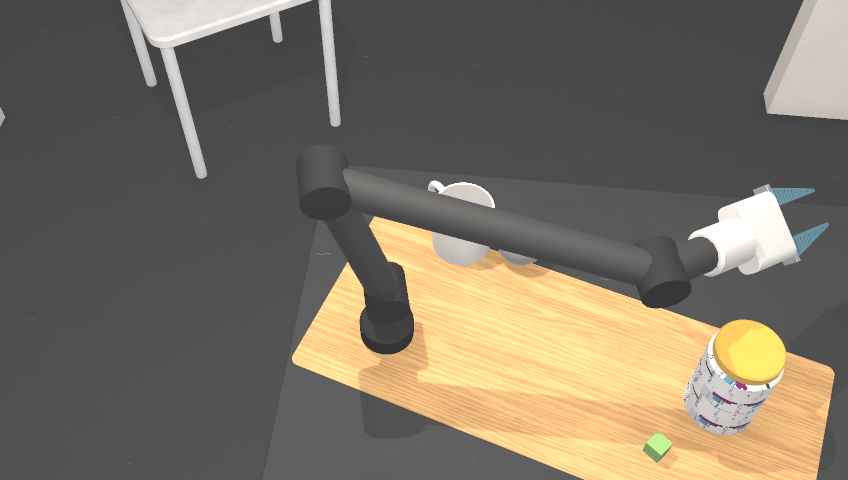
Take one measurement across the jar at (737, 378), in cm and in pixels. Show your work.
Real size ≈ 8.2 cm
Endpoints: (700, 359), (768, 394)
Size in the image = √((768 - 700)² + (394 - 359)²) = 76 px
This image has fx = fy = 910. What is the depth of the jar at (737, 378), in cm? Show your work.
Distance = focal length × real size / size in the image = 910 × 8.2 / 76 = 98.2 cm
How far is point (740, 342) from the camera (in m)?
1.023
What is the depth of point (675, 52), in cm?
262.9
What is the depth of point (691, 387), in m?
1.097
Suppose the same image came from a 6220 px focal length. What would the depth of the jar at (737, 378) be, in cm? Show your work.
Distance = focal length × real size / size in the image = 6220 × 8.2 / 76 = 671.1 cm
